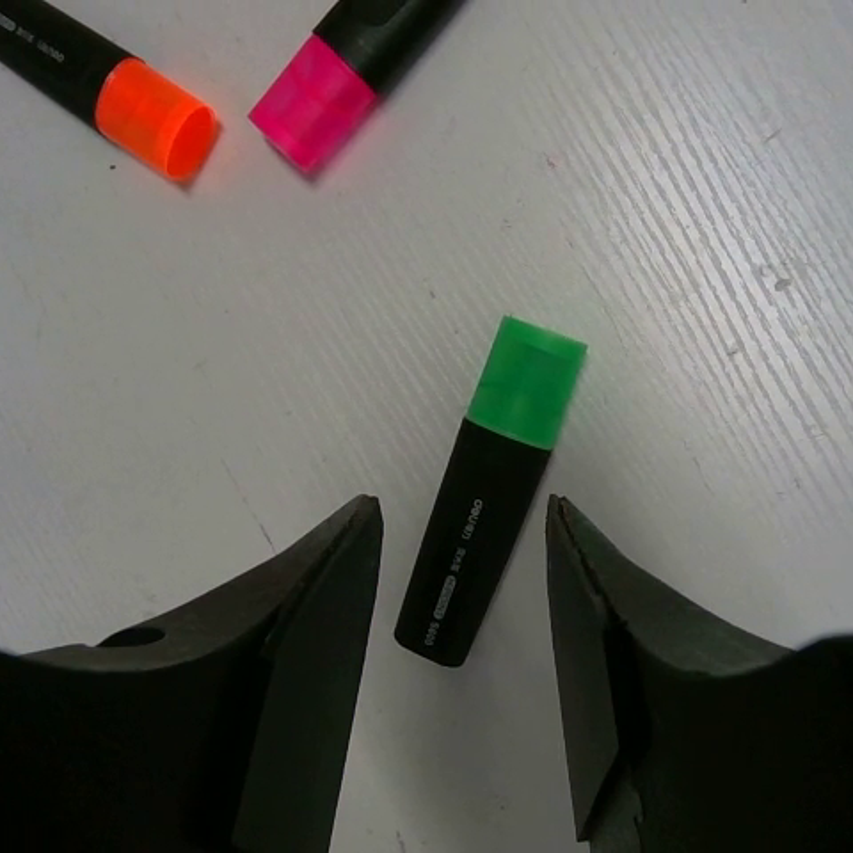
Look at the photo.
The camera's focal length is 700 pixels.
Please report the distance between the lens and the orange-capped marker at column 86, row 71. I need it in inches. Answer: 8.7 in
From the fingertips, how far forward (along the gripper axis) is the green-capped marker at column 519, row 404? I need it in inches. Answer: 2.0 in
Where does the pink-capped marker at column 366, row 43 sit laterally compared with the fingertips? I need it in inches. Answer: left by 1.2 in
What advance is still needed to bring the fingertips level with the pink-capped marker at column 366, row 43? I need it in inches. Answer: 5.3 in
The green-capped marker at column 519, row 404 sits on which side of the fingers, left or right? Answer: right
